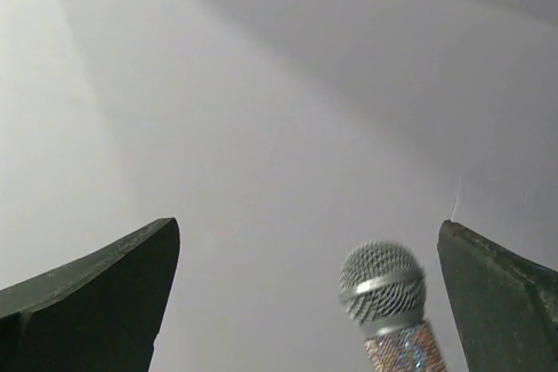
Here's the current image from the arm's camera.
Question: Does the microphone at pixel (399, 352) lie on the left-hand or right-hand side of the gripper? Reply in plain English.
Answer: Easy: right.

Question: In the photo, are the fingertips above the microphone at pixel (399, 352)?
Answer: Yes.

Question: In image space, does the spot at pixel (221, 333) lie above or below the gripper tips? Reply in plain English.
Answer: In the frame, the spot at pixel (221, 333) is below the gripper tips.

